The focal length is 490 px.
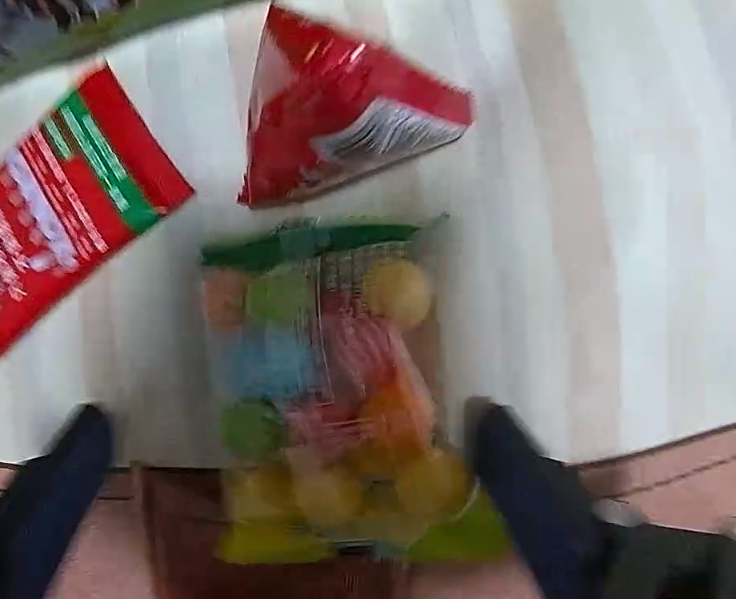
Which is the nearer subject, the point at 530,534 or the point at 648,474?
the point at 530,534

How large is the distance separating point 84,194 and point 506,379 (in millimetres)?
127

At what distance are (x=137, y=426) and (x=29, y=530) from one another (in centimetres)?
6.9

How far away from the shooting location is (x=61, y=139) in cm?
12.7

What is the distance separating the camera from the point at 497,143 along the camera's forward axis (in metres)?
0.113

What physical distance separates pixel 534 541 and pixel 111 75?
0.536 ft

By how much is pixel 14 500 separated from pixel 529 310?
0.114 metres

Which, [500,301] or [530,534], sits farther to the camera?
[500,301]

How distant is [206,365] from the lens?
125 millimetres

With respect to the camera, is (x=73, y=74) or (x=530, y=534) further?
(x=73, y=74)

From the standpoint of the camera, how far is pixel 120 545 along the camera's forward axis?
0.430 ft

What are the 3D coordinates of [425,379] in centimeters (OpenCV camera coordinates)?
(1.4, 1.9, 11.6)

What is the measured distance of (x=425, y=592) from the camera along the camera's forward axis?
0.121 meters

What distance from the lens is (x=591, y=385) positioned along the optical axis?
4.35 inches

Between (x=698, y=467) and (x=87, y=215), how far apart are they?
7.37 inches

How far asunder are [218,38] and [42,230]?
80 mm

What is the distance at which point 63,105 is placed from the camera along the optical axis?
12.7cm

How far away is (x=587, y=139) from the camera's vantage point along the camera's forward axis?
10.9cm

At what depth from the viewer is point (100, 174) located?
0.412 feet

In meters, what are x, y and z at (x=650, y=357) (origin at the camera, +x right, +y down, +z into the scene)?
(0.071, 0.015, 0.108)

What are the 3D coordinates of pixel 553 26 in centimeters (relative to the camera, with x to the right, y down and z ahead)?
(5.1, -7.0, 10.9)
